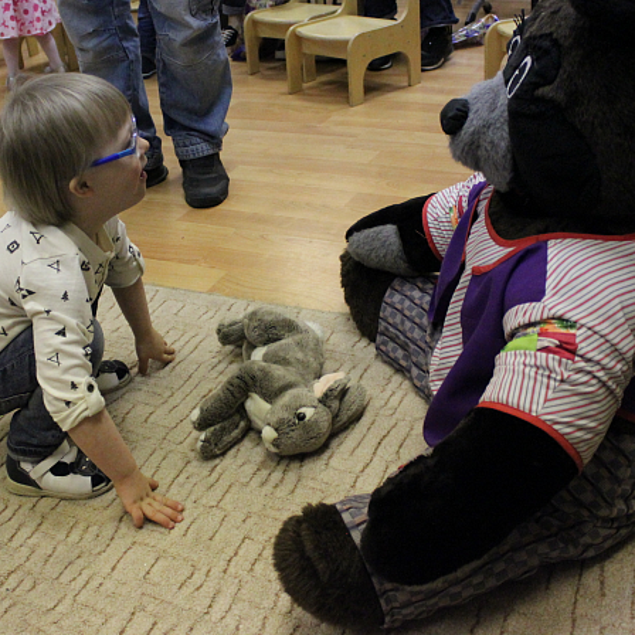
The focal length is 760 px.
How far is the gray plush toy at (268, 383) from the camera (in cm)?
105.9
